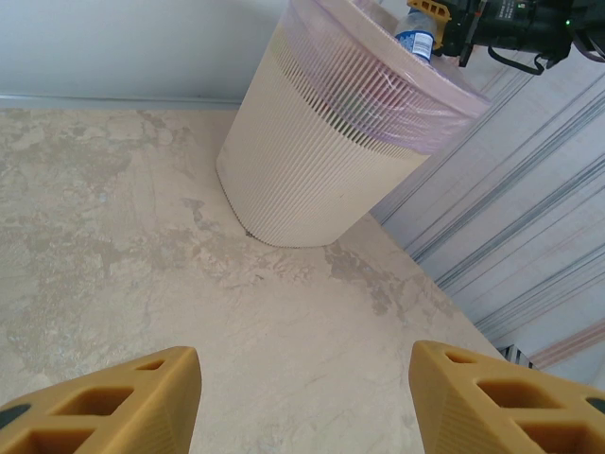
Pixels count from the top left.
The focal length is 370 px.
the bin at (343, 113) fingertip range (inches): 13.2
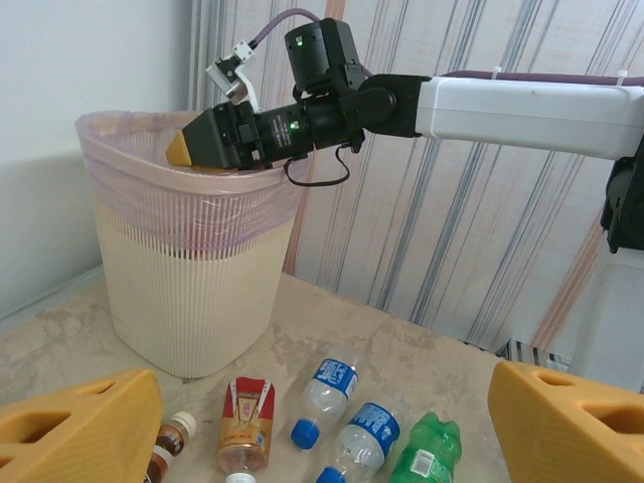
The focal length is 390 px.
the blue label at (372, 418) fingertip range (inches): 16.3
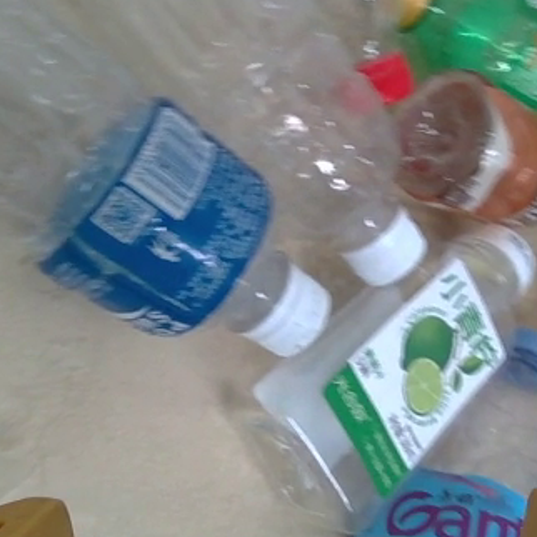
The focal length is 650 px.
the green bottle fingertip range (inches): 10.7
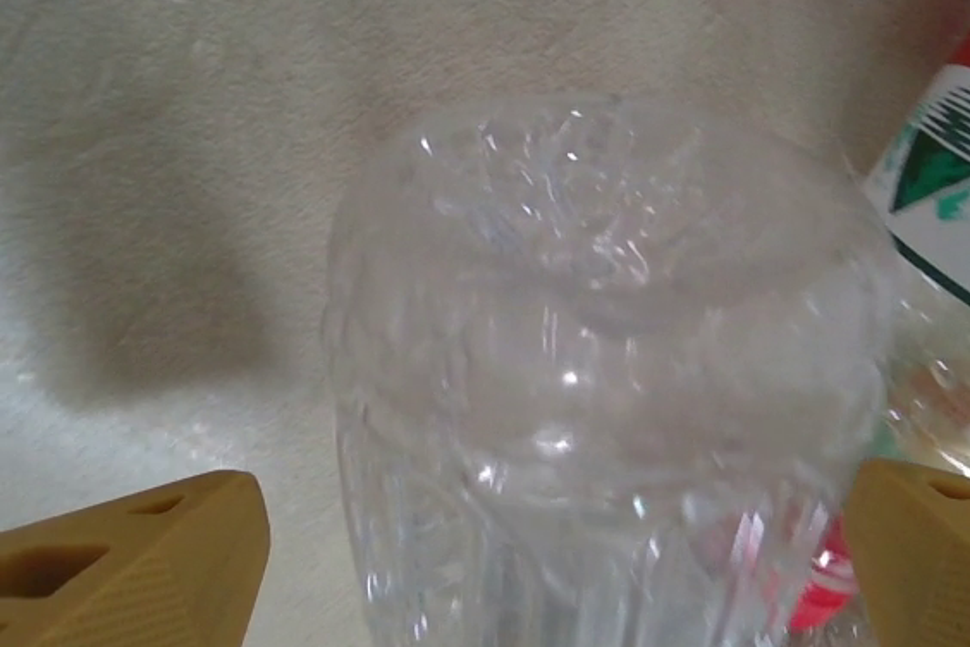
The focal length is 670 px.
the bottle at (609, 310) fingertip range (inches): 1.5
